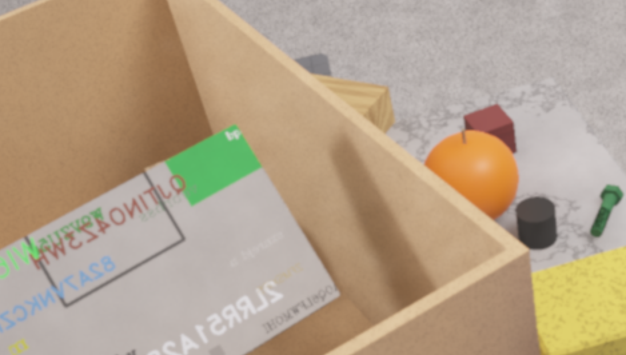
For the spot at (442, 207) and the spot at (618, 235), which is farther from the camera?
the spot at (618, 235)
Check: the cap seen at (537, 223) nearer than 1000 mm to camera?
yes
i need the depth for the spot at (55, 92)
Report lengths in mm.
about 649 mm
